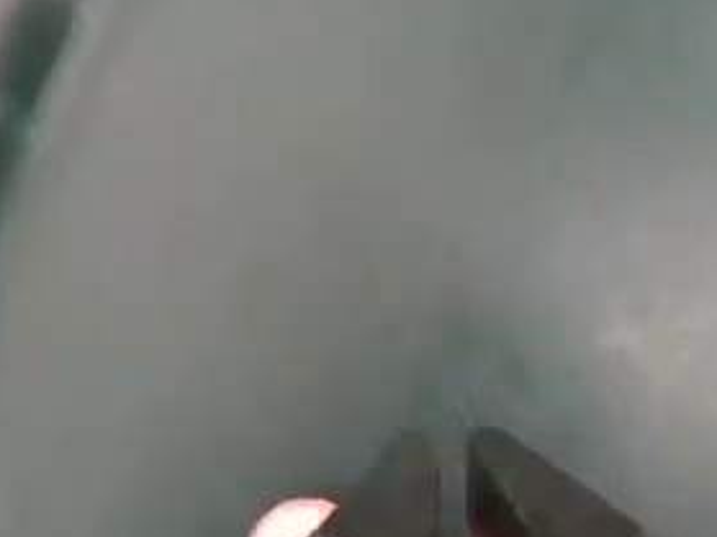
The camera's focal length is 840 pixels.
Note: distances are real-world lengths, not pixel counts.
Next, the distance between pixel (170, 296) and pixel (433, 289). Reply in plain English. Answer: 4.5 centimeters
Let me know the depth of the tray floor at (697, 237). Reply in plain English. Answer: It's roughly 13.2 centimeters from the lens.
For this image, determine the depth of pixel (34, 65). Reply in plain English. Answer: I'd estimate 15.1 centimeters.
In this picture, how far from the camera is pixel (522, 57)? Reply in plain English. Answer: Close to 13.9 centimeters.
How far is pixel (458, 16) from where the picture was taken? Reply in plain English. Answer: 14.2 centimeters or so.
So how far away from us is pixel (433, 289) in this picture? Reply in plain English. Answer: Depth: 13.6 centimeters.
